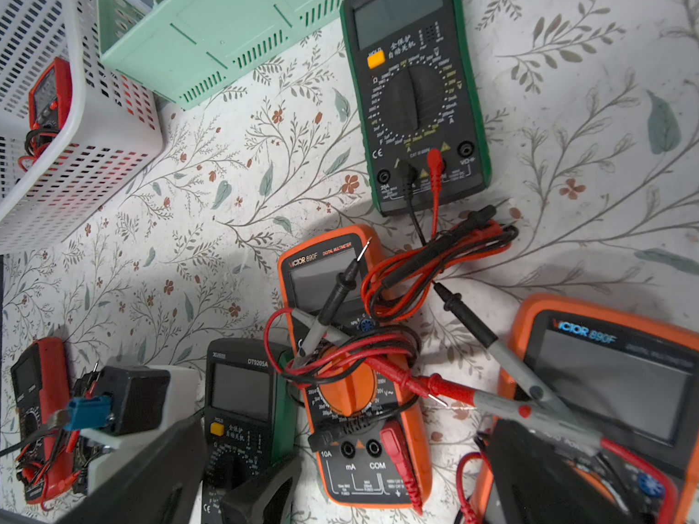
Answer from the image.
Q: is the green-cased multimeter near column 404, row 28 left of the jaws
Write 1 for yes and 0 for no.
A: 0
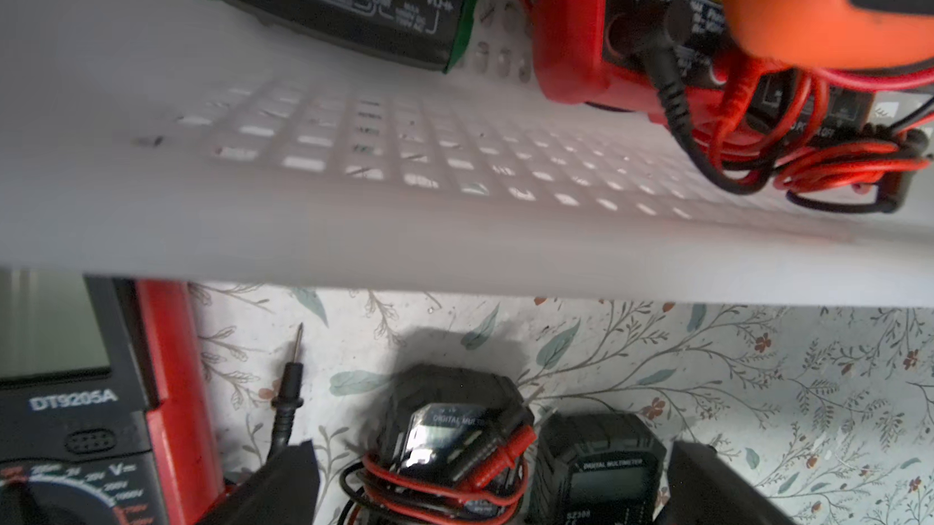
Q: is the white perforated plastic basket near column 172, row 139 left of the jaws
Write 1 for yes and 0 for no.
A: 1
